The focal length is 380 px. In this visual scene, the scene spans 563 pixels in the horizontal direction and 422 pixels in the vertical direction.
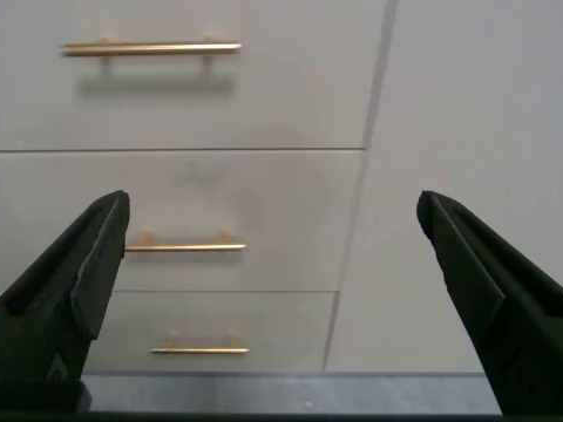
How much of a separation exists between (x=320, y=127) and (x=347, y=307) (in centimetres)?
30.6

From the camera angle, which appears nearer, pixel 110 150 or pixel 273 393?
pixel 110 150

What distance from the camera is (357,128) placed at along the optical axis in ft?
1.22

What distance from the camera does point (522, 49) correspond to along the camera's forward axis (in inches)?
13.15

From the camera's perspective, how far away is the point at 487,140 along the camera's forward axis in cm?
39.3

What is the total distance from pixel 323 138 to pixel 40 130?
0.890ft

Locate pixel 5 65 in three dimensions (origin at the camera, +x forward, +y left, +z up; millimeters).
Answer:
(305, 235, 125)

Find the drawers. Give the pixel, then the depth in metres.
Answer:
(178,106), 0.342 metres

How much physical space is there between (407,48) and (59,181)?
1.173 ft

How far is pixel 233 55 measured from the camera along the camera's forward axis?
1.043 feet

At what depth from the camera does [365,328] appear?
0.61 metres

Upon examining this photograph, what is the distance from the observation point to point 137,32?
29.9 centimetres

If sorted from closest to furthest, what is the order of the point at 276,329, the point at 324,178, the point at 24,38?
the point at 24,38
the point at 324,178
the point at 276,329

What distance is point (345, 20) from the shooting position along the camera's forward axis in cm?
30.6

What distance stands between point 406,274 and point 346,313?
0.11 meters

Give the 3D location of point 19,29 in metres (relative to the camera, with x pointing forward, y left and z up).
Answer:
(0.289, 0.210, 0.146)

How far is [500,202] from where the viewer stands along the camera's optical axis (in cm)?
45.1

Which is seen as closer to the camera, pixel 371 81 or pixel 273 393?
pixel 371 81
